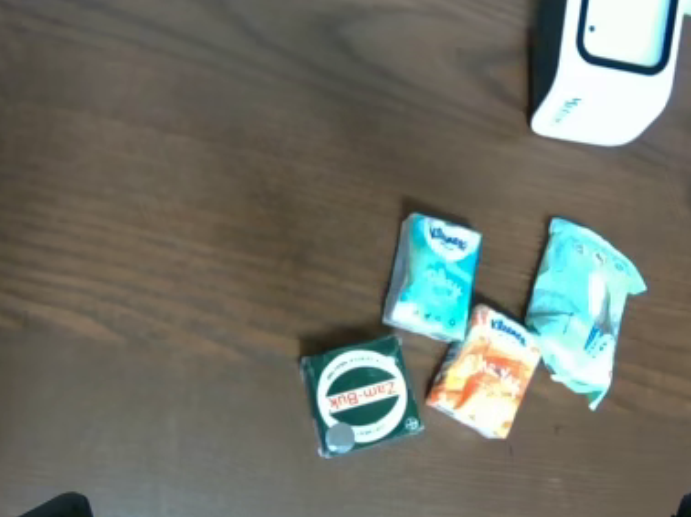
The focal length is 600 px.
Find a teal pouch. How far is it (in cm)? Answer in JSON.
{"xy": [585, 304], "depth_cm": 39.2}
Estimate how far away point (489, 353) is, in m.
0.378
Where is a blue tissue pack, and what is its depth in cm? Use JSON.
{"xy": [432, 274], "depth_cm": 37.7}
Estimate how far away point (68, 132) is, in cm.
37.7
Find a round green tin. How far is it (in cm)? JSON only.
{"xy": [362, 395], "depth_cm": 36.2}
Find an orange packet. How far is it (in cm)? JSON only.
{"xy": [485, 371], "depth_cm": 37.5}
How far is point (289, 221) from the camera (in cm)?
39.8
